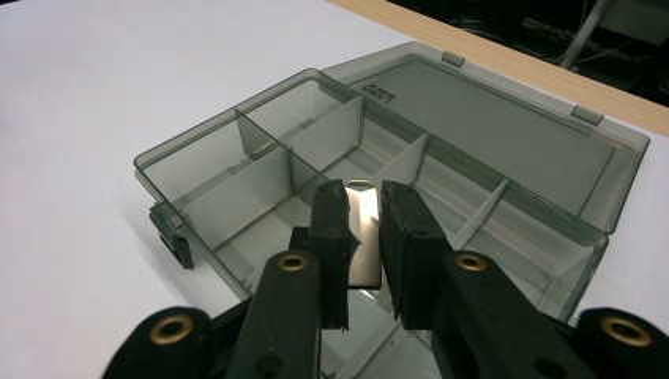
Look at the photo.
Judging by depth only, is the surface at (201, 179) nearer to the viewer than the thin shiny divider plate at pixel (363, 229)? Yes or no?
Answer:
No.
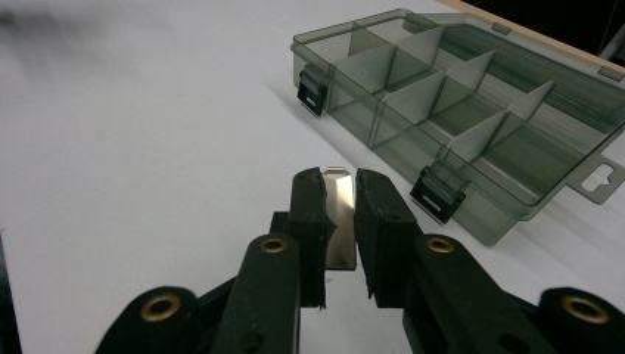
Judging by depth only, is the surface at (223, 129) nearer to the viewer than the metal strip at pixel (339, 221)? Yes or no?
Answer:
No.
